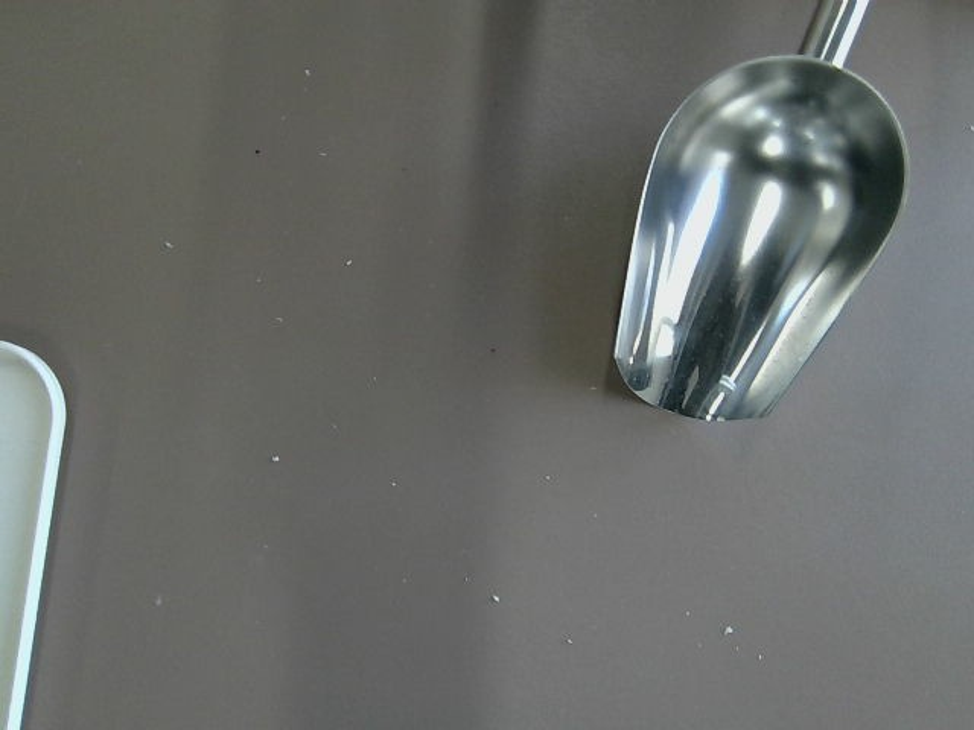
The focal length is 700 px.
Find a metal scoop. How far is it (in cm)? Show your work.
Location: (776, 189)
Opposite edges: (637, 392), (849, 74)
Size in pixels = √((849 - 637)² + (392 - 74)²) = 382 px
True size ≈ 14.6 cm
Depth = focal length × true size / size in pixels = 700 × 14.6 / 382 = 26.8 cm
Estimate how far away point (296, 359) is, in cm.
32.2
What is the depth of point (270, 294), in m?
0.32
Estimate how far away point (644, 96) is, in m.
0.32
